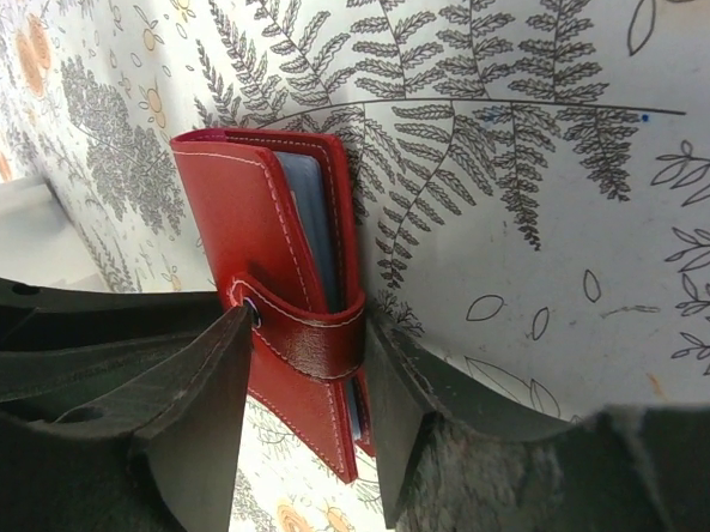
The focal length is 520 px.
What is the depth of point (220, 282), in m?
0.177
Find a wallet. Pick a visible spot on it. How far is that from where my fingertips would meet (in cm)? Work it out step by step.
Where the fingertips would meet: pixel (307, 317), depth ≈ 14.9 cm
Wallet: pixel (265, 176), depth ≈ 12.7 cm
Forward = object depth − fingertip depth = 12.7 − 14.9 = -2.2 cm
Right of the fingertips ≈ -1.0 cm
Down from the fingertips ≈ -3.7 cm
Total distance = √(forward² + right² + down²) = √((-2.2)² + (-1.0)² + (-3.7)²) = 4.4 cm
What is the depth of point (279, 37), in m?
0.138
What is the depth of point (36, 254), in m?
0.377
